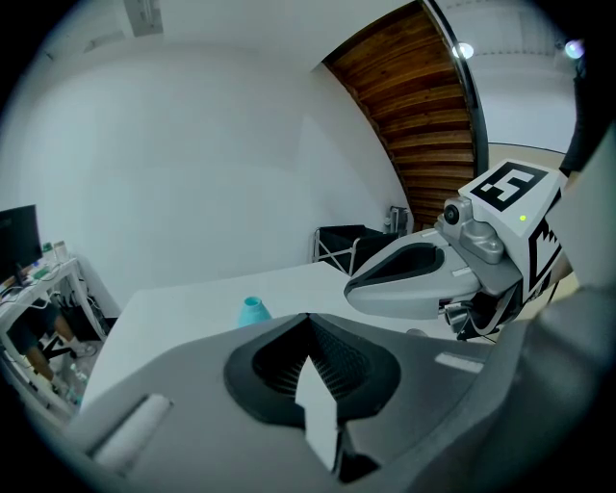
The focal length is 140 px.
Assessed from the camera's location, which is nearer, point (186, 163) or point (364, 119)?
point (186, 163)

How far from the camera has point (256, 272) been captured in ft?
4.158

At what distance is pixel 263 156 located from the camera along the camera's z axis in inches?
40.84

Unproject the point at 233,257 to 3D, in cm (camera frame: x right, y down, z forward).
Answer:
(-62.5, 11.6, 112.9)

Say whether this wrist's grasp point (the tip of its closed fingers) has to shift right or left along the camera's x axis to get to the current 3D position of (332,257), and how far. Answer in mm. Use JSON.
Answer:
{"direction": "right", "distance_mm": 209}

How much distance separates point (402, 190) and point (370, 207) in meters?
1.111

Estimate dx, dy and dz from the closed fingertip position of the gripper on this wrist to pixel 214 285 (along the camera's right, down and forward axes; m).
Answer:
(-0.338, 0.093, 0.336)

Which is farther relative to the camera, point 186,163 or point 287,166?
point 287,166

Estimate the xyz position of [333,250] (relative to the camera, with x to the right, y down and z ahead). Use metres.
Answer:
(0.223, 0.063, 1.267)

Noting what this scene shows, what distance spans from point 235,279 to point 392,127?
2.352 m

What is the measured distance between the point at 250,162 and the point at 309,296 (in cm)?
107.9

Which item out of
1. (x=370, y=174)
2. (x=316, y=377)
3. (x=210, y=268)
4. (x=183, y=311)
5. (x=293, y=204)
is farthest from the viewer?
(x=370, y=174)

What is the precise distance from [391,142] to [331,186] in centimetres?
133.0

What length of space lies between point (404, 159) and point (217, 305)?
2687mm

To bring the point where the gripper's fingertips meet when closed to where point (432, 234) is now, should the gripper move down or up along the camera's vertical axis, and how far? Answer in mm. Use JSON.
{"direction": "up", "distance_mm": 63}

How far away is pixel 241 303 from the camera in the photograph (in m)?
0.381

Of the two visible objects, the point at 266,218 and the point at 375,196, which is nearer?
the point at 266,218

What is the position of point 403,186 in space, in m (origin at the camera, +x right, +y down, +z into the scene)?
(1.758, -1.060, 2.292)

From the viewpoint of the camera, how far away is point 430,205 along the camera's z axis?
2.267 meters

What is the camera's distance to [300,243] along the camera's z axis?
4.722 feet

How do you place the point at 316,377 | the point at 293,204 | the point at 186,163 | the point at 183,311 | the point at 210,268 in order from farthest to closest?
the point at 293,204 → the point at 210,268 → the point at 186,163 → the point at 183,311 → the point at 316,377

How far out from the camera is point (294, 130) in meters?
1.097

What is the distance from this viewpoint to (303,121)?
111.4 cm

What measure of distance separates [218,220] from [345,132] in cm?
158.8

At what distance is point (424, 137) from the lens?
50.61 inches

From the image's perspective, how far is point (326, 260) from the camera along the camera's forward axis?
1.363 meters

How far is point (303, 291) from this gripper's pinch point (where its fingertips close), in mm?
368
